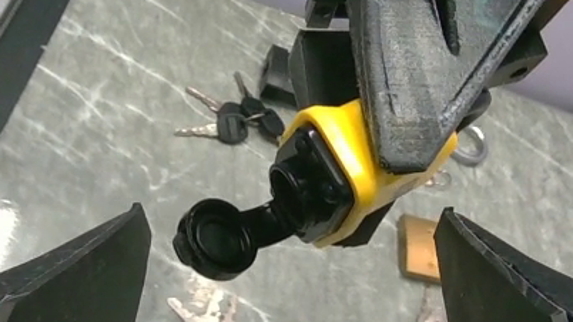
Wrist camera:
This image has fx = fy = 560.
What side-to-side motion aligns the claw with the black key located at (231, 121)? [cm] Should be 6.6 cm to the left.
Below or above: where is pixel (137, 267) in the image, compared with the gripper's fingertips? In the image, pixel (137, 267) is below the gripper's fingertips.
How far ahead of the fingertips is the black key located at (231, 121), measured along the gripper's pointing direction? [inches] Still 10.2 in.
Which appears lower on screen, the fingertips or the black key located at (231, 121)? In the shot, the fingertips appear lower than the black key located at (231, 121).
